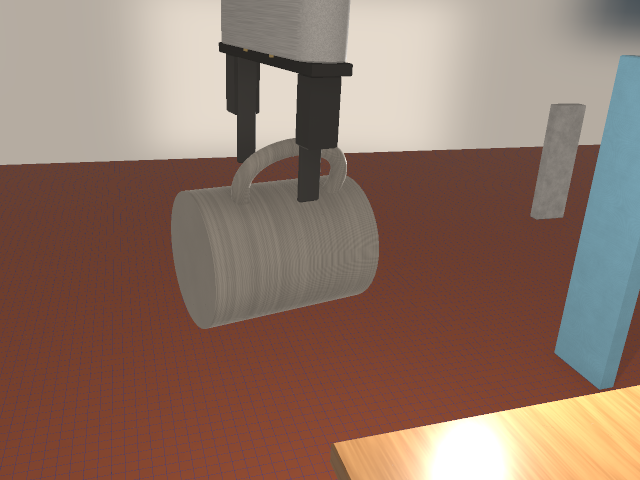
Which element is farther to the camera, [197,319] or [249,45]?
[197,319]

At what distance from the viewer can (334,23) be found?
26.8cm

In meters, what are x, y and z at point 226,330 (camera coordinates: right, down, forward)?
(-0.357, 0.345, 2.247)

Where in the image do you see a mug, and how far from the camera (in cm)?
(272, 242), 32.3 cm

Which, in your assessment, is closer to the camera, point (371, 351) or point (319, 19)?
point (319, 19)

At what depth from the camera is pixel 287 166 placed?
453.2 centimetres

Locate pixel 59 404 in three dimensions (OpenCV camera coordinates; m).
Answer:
(-0.797, 0.503, 1.803)

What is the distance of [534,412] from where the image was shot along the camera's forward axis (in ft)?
2.353

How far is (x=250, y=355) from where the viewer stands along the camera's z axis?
6.877ft

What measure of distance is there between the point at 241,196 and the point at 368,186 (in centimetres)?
383.7

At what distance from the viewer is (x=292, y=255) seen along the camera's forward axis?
32.8 centimetres

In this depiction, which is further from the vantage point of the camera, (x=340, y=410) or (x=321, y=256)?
(x=340, y=410)

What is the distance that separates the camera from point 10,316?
2276mm

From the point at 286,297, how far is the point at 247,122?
11.6cm

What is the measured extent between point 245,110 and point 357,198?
0.090 m

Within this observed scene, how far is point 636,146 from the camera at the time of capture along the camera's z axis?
1.767 meters

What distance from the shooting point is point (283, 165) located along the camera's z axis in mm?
4555

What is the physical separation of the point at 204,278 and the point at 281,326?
199.5cm
